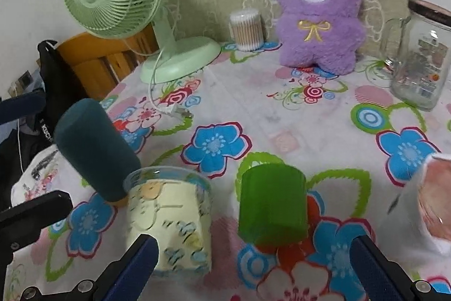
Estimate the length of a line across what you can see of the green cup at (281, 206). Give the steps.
Actual size ~ 4.7 cm
Edges: (239, 206), (307, 206)
Apparent size = 307 - 239 = 68 px
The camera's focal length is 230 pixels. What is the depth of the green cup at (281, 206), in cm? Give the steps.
Depth = focal length * actual size / apparent size = 230 * 4.7 / 68 = 15.9 cm
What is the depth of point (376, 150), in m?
0.22
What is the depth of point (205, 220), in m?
0.15
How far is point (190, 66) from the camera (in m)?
0.37
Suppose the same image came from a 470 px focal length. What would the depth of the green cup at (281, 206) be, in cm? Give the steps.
Depth = focal length * actual size / apparent size = 470 * 4.7 / 68 = 32.5 cm
